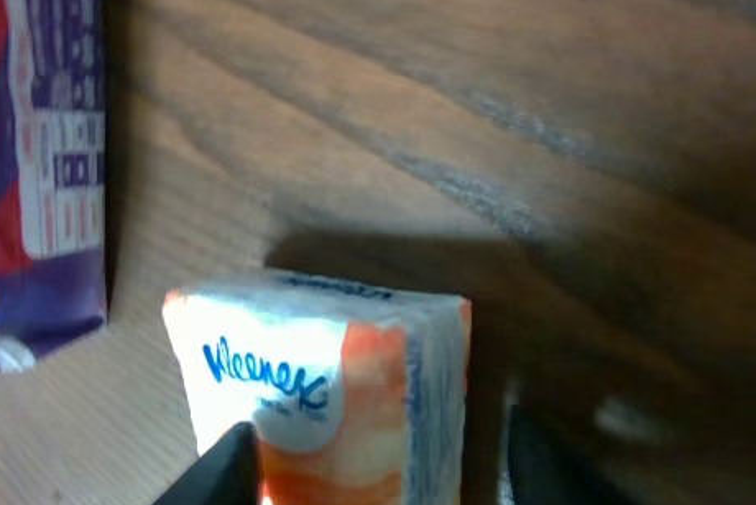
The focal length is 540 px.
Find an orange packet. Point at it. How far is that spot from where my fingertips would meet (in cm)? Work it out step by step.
Where the fingertips would meet: at (368, 460), depth ≈ 9.5 cm
Orange packet: at (321, 357), depth ≈ 8.0 cm
Ahead = object depth - fingertip depth = 8.0 - 9.5 = -1.5 cm
Right of the fingertips ≈ -0.7 cm
Down from the fingertips ≈ -2.1 cm
Distance = sqrt(ahead^2 + right^2 + down^2) = sqrt((-1.5)^2 + (-0.7)^2 + (-2.1)^2) = 2.7 cm
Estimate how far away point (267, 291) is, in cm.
9.7
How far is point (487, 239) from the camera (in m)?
0.092
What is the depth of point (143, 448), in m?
0.156
